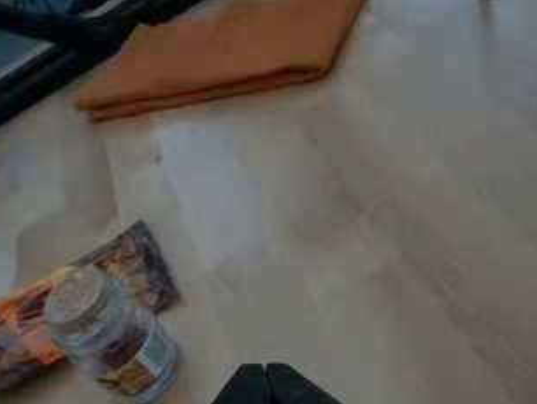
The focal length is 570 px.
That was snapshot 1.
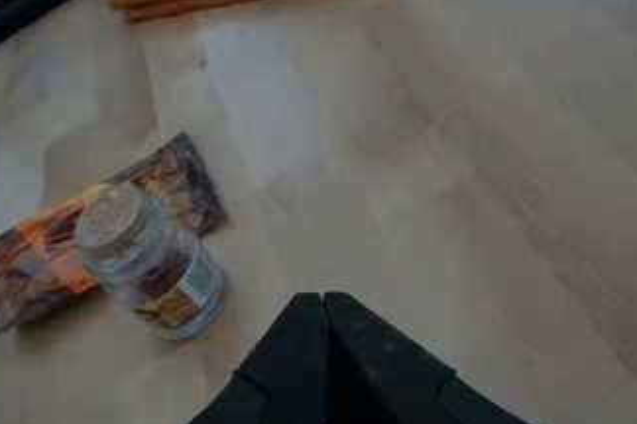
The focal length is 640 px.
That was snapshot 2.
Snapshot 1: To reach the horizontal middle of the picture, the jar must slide right.
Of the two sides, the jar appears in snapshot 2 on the left.
